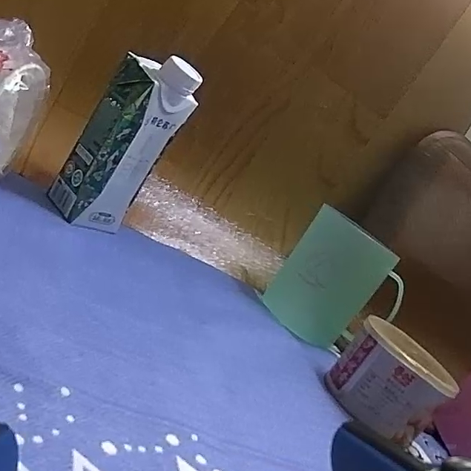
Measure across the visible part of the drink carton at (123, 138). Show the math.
Physical size ≈ 5.5 cm
Endpoints: (90, 118), (158, 160)
Size in pixels = √((158 - 90)² + (160 - 118)²) = 80 px
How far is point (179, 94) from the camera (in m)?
0.341
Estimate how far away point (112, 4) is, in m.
0.391
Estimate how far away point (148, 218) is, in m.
0.451
